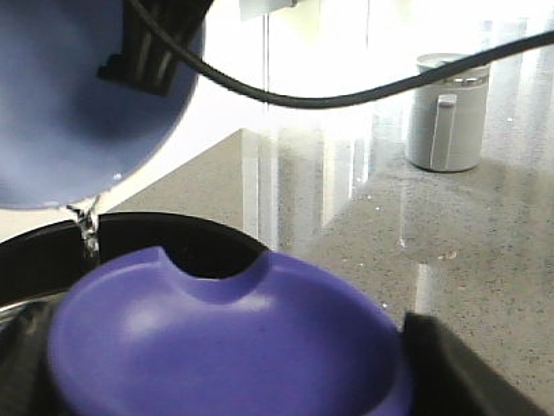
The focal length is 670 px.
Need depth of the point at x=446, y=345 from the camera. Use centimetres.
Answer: 10.2 cm
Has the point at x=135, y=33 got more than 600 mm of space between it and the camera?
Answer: nope
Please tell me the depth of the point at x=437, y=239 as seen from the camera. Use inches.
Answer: 25.8 in
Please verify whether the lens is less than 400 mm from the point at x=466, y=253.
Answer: nope
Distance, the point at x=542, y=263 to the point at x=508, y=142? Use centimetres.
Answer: 30.5 cm
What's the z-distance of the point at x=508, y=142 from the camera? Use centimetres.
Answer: 89.0 cm
